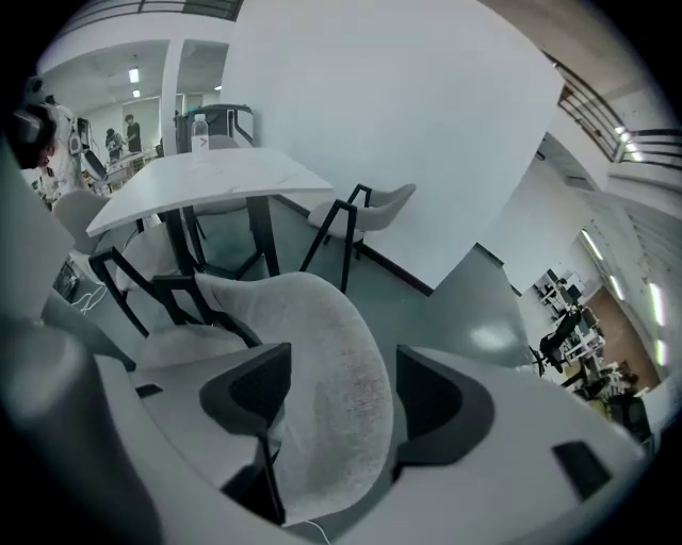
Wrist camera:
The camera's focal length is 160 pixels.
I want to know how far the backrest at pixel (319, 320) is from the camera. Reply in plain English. It's roughly 17.4 cm from the lens.
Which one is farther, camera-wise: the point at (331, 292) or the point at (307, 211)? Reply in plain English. the point at (307, 211)
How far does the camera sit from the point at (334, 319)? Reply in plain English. About 16.4 cm from the camera.
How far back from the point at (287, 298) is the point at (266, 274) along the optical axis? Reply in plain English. The gap is 88.5 cm.
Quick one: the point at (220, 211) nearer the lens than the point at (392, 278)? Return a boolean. true
